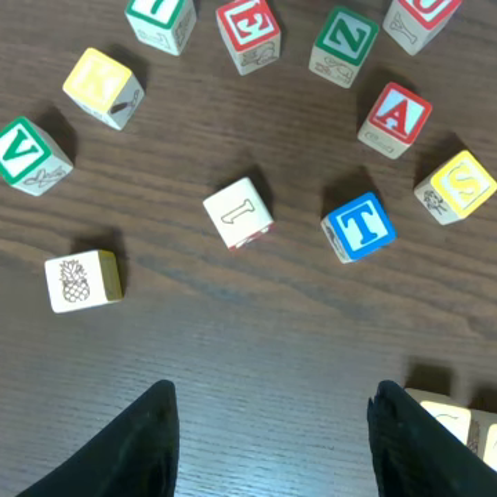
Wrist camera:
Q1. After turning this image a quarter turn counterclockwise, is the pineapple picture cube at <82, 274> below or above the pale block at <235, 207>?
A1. Below.

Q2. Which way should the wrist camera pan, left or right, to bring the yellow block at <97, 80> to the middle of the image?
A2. Left.

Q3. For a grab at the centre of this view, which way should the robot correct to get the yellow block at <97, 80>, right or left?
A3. Left.

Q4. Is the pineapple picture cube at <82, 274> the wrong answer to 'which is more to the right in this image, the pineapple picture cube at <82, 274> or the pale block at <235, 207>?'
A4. Yes.

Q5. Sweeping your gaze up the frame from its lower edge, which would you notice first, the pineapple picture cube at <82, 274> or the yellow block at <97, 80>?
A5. The pineapple picture cube.

